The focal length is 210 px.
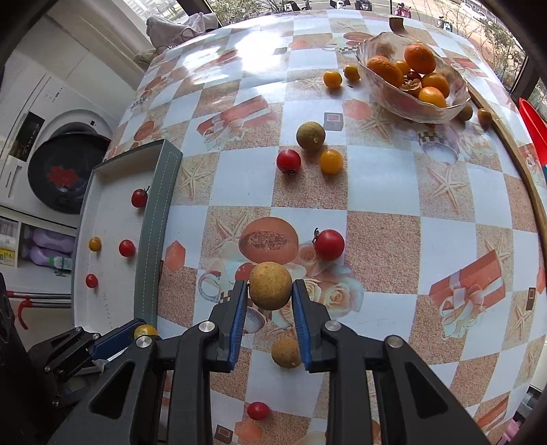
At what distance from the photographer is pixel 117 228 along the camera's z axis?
0.249 metres

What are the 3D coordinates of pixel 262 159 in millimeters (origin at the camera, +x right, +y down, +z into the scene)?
(-6, -73, 198)

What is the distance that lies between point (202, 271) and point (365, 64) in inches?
10.00

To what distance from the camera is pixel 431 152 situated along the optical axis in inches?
5.75

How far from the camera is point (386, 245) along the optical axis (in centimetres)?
14.9

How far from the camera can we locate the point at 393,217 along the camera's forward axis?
0.495 feet

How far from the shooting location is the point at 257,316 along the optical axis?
0.560ft

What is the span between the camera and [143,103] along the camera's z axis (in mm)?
319

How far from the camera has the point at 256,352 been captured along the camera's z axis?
16.4 cm

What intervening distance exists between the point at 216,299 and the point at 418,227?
19.0cm

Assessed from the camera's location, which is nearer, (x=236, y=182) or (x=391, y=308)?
(x=391, y=308)

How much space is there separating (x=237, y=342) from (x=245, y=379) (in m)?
0.123

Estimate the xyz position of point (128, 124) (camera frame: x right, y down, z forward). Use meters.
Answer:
(-0.288, -0.225, 0.318)

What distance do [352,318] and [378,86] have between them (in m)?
0.199

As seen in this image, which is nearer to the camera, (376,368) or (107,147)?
(376,368)

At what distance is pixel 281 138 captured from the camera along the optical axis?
19.7 centimetres

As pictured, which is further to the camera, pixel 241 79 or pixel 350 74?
pixel 241 79

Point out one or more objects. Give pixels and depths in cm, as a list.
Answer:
- brown longan (270,290): 10.9 cm
- red tomato (257,410): 13.6 cm
